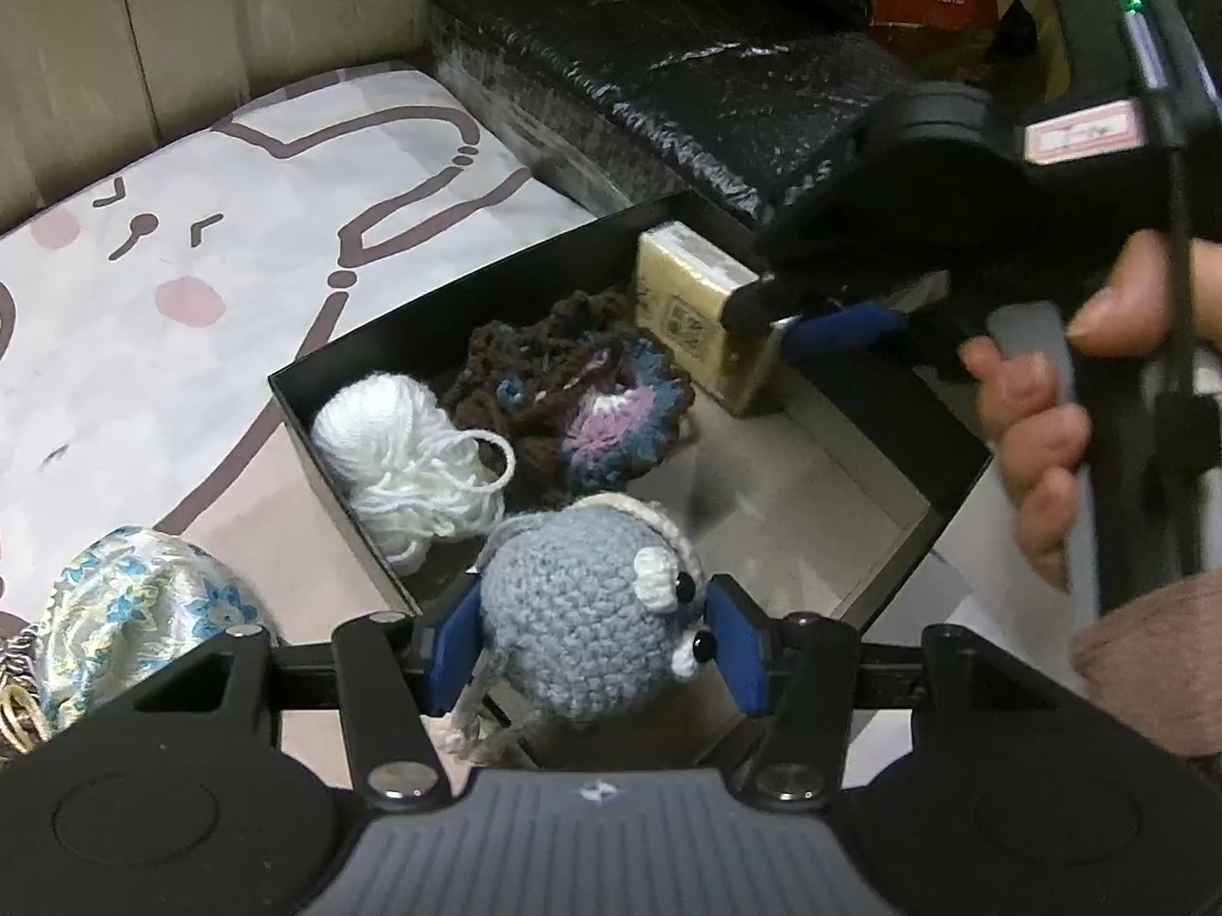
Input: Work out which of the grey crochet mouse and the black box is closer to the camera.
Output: The grey crochet mouse
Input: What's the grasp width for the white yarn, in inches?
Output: 1.8 inches
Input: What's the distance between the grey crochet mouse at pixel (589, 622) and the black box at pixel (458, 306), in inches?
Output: 5.6 inches
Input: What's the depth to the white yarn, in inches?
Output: 8.0 inches
